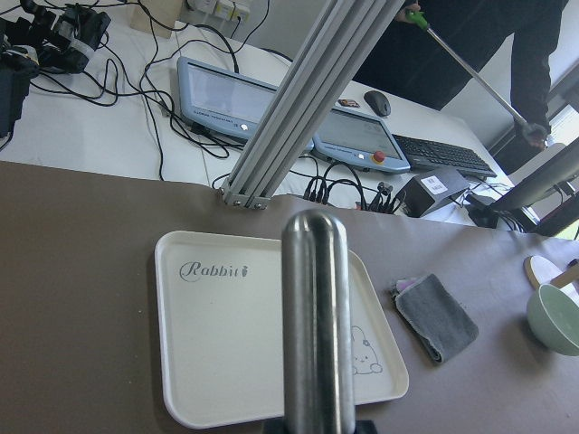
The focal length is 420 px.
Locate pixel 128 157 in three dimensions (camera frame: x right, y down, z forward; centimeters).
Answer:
(-26.5, -10.1, 68.9)

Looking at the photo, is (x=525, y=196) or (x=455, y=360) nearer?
(x=455, y=360)

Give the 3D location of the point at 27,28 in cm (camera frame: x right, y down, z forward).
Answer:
(-43.0, -31.4, 68.5)

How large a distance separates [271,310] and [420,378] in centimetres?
21.8

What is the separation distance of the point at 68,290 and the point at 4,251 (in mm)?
84

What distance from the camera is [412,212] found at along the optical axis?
0.94m

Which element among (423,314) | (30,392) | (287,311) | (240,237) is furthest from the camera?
(423,314)

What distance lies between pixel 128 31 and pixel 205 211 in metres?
0.64

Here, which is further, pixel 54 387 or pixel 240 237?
pixel 240 237

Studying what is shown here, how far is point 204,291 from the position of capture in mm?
534

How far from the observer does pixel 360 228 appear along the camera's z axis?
0.80 metres

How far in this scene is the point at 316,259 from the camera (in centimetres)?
12.0

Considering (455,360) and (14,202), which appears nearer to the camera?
(14,202)

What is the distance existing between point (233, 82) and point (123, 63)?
0.24 m

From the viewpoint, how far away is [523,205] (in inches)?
42.43

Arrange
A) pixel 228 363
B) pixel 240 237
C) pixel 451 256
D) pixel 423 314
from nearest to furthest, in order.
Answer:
pixel 228 363
pixel 240 237
pixel 423 314
pixel 451 256

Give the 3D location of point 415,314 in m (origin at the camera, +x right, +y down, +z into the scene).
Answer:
(0.194, 0.146, 0.650)

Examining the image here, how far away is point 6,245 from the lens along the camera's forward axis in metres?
0.47

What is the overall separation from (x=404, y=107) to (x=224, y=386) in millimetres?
1236

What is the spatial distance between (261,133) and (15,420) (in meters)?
0.40

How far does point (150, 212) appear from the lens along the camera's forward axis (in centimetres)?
57.6

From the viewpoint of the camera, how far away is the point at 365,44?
1.593ft

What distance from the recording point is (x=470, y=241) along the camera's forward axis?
933 mm
